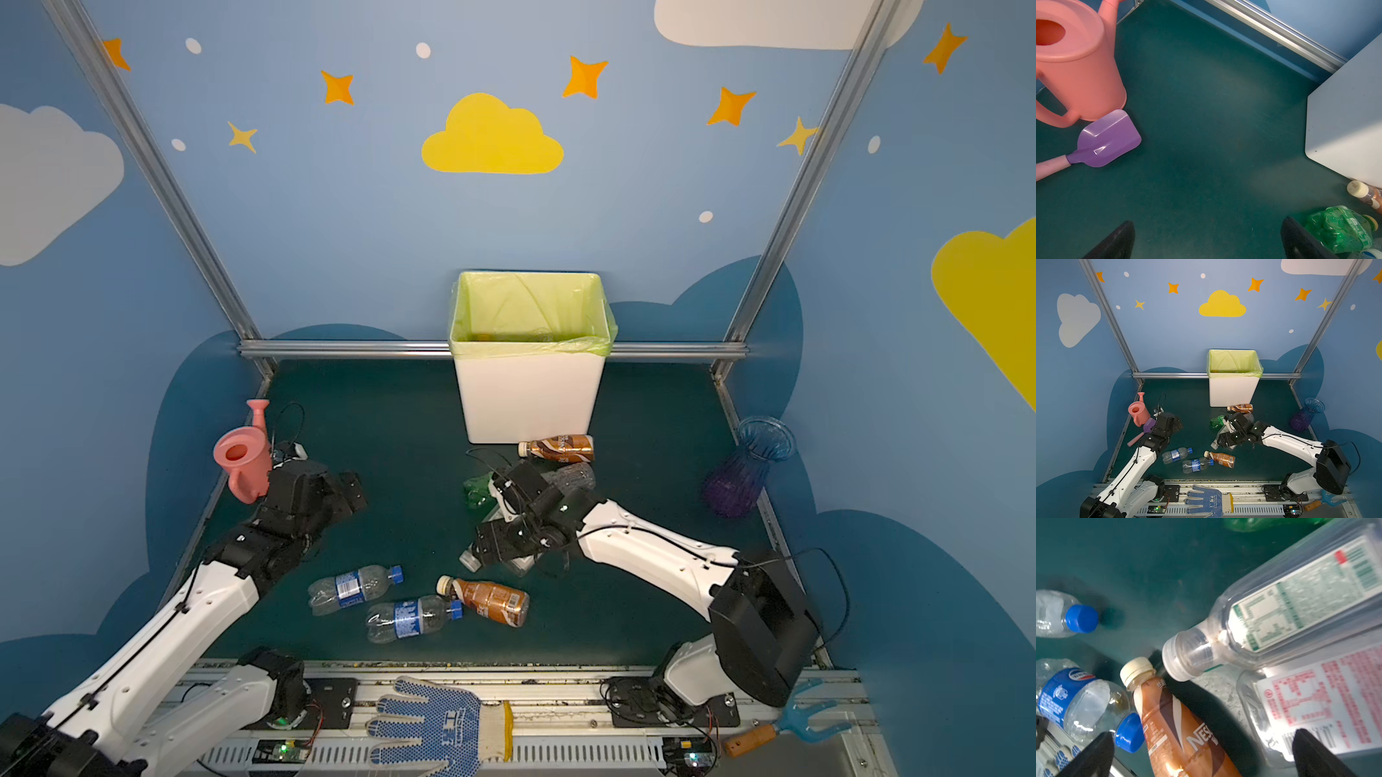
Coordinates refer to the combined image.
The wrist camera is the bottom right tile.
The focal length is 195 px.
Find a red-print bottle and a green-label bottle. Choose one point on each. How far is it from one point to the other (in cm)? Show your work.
Red-print bottle: at (1362, 693), depth ≈ 10.9 cm
Green-label bottle: at (1308, 598), depth ≈ 10.2 cm
Gap in the image plane ≈ 6.0 cm
Depth gap = 10.9 − 10.2 = 0.7 cm
Total distance = √(gap in the image plane² + depth gap²) = √(6.0² + 0.7²) = 6.0 cm
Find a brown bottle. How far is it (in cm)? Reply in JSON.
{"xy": [1189, 750], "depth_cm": 15.3}
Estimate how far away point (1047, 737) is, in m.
0.29
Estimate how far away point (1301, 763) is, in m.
0.09
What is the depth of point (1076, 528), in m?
0.25
